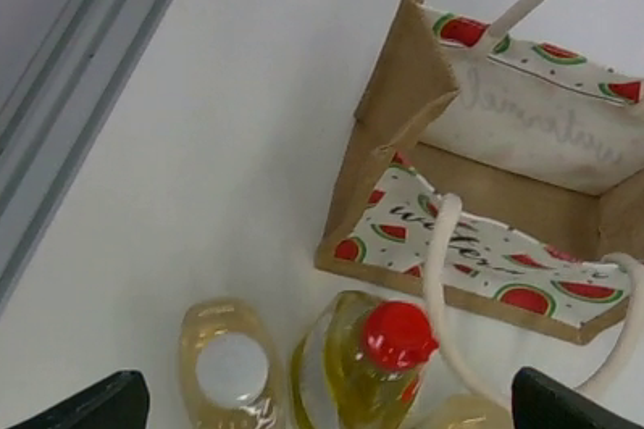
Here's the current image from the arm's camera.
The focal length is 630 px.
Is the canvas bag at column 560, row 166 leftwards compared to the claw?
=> No
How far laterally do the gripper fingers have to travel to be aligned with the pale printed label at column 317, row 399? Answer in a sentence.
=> The horizontal offset in the image from the tool tip to the pale printed label at column 317, row 399 is 3 millimetres to the left.
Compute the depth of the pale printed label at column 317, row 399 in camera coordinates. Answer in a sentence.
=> The depth of the pale printed label at column 317, row 399 is 345 millimetres.
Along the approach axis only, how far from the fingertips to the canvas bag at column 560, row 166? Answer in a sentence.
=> Only counting the approach direction, the canvas bag at column 560, row 166 is forward of the fingertip plane by 312 millimetres.
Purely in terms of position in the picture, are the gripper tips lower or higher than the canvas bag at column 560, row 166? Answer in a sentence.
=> The gripper tips are lower in the picture.
